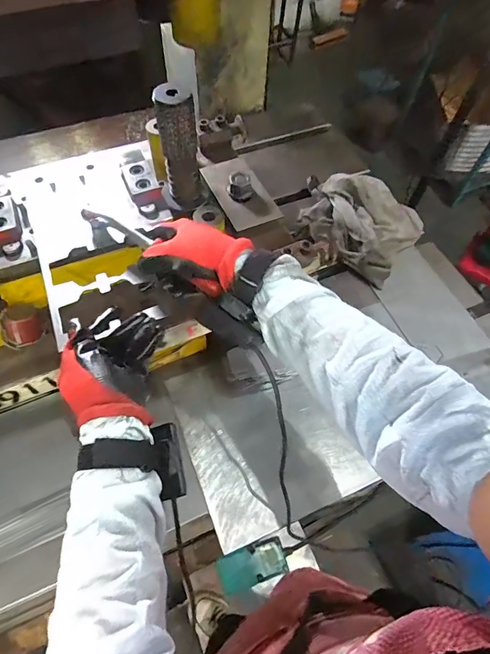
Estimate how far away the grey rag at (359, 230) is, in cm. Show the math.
Endpoints: (318, 185), (403, 250)
True size ≈ 20.5 cm
Size in the image = √((403 − 318)² + (250 − 185)²) = 107 px
Focal length ≈ 400 px
Distance from the camera = focal length × true size ÷ size in the image = 400 × 20.5 ÷ 107 = 76.6 cm
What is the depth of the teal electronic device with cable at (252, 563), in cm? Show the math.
Endpoints: (219, 580), (284, 552)
True size ≈ 20.3 cm
Size in the image = √((284 − 219)² + (580 − 552)²) = 71 px
Distance from the camera = focal length × true size ÷ size in the image = 400 × 20.3 ÷ 71 = 114.4 cm
